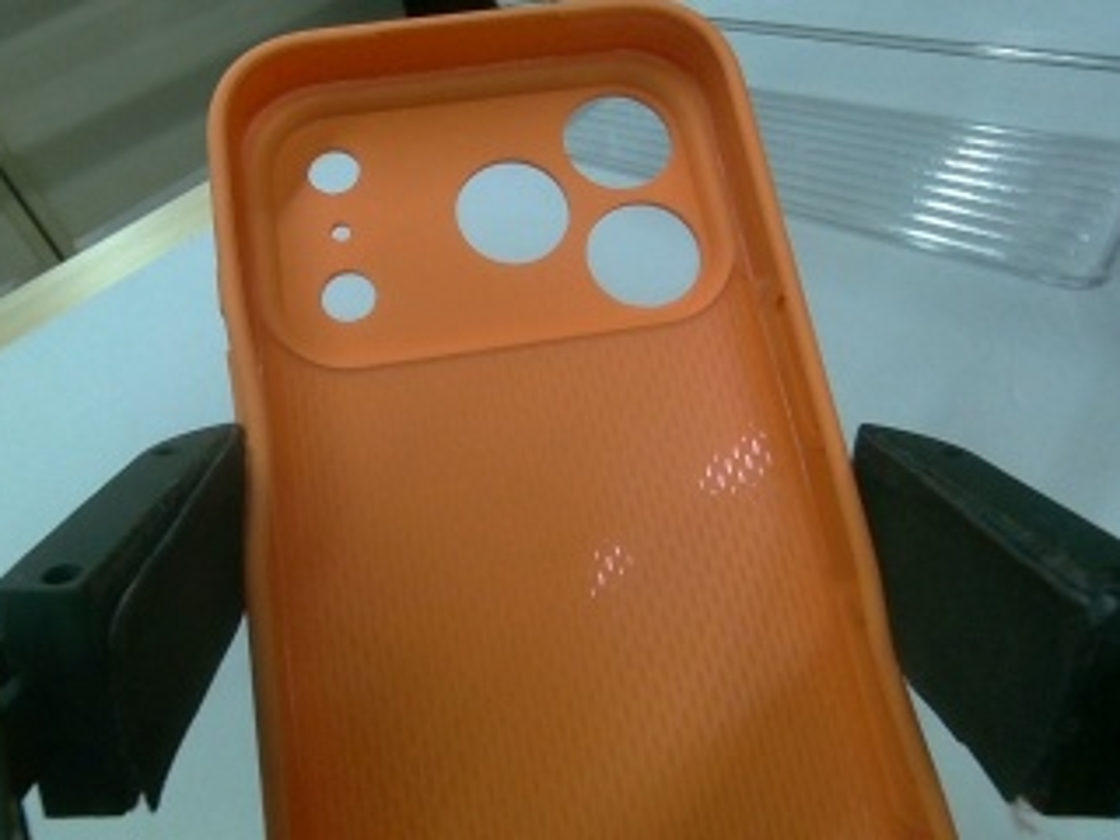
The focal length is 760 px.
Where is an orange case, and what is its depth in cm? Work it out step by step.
Position in the image: (572, 656)
Edge pixels: (250, 462), (832, 413)
Size in pixels = √((832 − 250)² + (462 − 413)²) = 584 px
Physical size ≈ 6.8 cm
Distance from the camera = focal length × physical size ÷ size in pixels = 760 × 6.8 ÷ 584 = 8.8 cm
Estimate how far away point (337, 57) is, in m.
0.099
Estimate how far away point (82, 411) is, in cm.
31.2
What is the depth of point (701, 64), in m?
0.102
